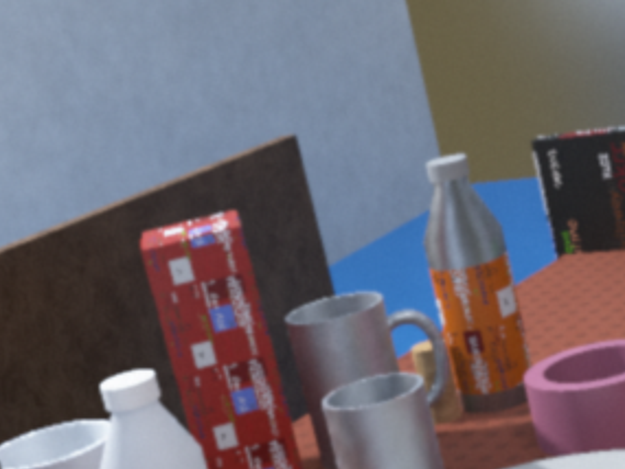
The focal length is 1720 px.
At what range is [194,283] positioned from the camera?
3.848 feet

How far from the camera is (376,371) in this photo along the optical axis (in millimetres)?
1204

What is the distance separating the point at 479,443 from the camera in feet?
3.958

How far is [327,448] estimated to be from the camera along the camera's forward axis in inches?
48.07
